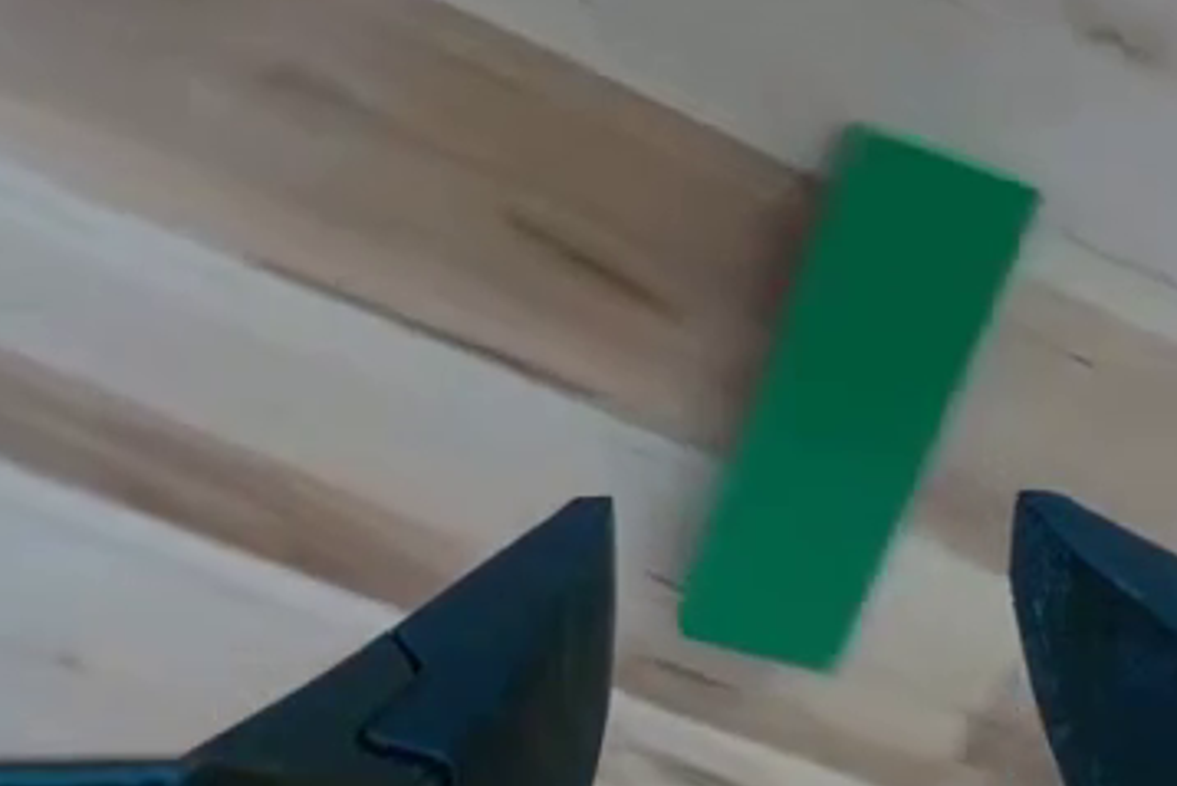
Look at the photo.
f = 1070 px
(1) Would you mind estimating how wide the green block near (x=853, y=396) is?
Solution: 2.7 cm
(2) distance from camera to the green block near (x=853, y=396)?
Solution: 14.8 cm
